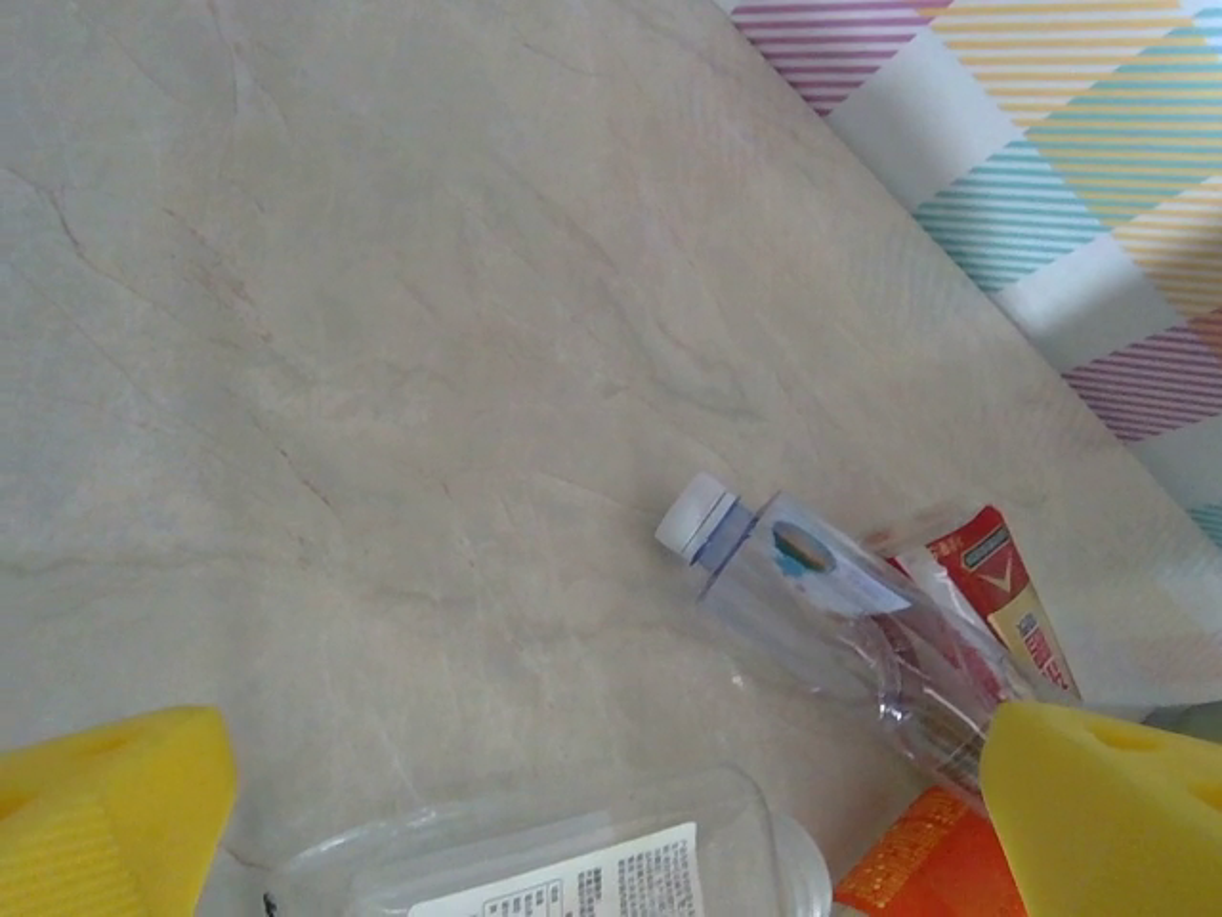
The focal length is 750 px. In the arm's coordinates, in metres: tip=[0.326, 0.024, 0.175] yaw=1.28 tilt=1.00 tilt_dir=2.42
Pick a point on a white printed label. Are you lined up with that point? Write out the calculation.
White printed label: at (575, 881)
Where the gripper would land if lowered straight down: (307, 774)
Error right in the picture ≈ 0.059 m
Error up in the picture ≈ -0.026 m
Picture right, in the arm's axes = (cos(yaw), sin(yaw)) = (cos(1.28), sin(1.28)) = (0.287, 0.958)
Picture up, in the arm's axes = (-sin(yaw), cos(yaw)) = (-0.958, 0.287)
Move = error right * picture right + error up * picture up = 0.059 * (0.287, 0.958) + (-0.026) * (-0.958, 0.287) = (0.042, 0.049) m
Target = tip + move = (0.326, 0.024) + (0.042, 0.049) = (0.368, 0.073) m
Length of the move = sqrt(0.042^2 + 0.049^2) = 0.065 m
Lined up (within 0.02 m)? 0.065 >= 0.02, so no
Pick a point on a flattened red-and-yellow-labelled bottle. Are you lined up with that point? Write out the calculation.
Flattened red-and-yellow-labelled bottle: at (997, 575)
Where the gripper would land if lowered straight down: (307, 774)
Error right in the picture ≈ 0.245 m
Error up in the picture ≈ 0.074 m
Picture right, in the arm's axes = (cos(yaw), sin(yaw)) = (cos(1.28), sin(1.28)) = (0.287, 0.958)
Picture up, in the arm's axes = (-sin(yaw), cos(yaw)) = (-0.958, 0.287)
Move = error right * picture right + error up * picture up = 0.245 * (0.287, 0.958) + 0.074 * (-0.958, 0.287) = (-0.001, 0.256) m
Target = tip + move = (0.326, 0.024) + (-0.001, 0.256) = (0.325, 0.280) m
Length of the move = sqrt((-0.001)^2 + 0.256^2) = 0.256 m
Lined up (within 0.02 m)? 0.256 >= 0.02, so no
